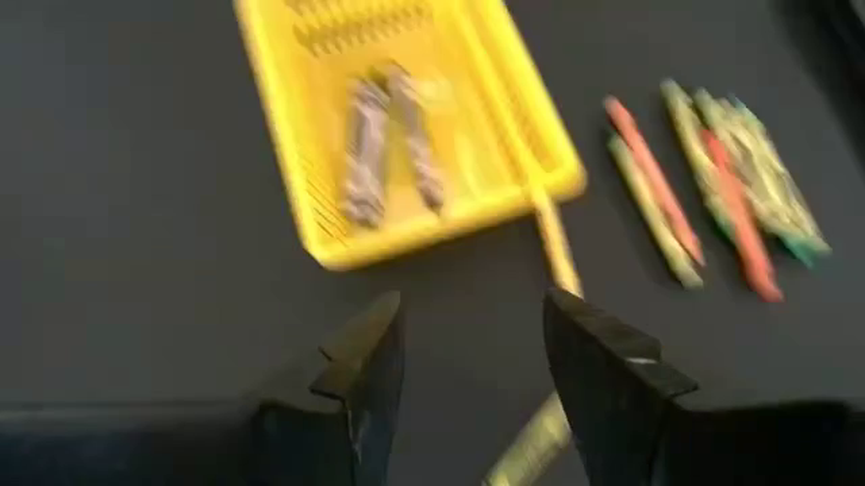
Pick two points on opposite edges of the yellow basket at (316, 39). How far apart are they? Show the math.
Physical span ≈ 11.3 cm
Opposite edges: (275, 140), (533, 65)
Span in the image = sqrt((533 - 275)^2 + (140 - 65)^2) = 269 px
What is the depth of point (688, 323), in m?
0.216
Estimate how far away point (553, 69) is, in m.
0.259
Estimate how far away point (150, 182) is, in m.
0.233
